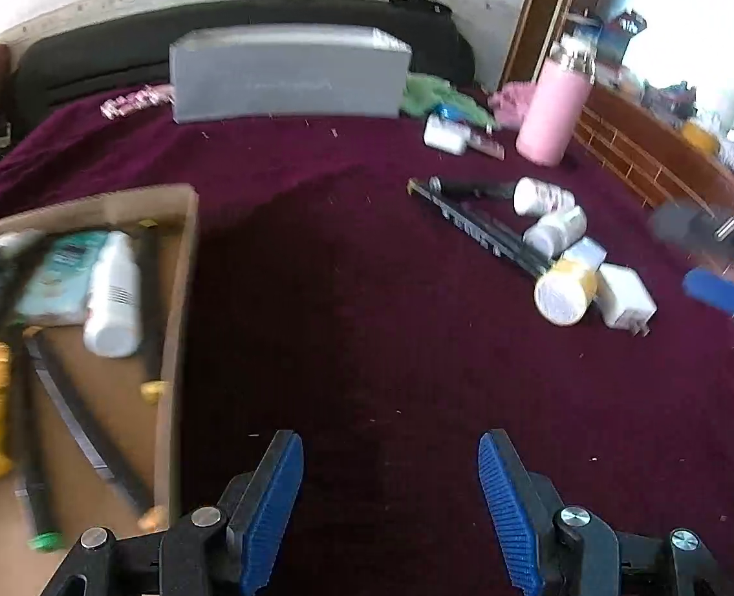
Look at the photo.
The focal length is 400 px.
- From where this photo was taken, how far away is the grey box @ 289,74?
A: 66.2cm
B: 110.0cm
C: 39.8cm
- C
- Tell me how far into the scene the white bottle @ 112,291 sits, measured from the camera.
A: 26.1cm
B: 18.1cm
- B
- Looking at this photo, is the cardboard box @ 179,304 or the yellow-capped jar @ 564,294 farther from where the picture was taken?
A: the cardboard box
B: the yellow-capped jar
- B
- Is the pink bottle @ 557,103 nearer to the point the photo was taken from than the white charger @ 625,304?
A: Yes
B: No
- B
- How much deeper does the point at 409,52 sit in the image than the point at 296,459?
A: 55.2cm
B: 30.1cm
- B
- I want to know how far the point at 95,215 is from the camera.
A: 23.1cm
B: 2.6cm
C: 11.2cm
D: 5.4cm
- A
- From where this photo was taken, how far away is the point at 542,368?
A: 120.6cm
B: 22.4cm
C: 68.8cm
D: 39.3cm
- B
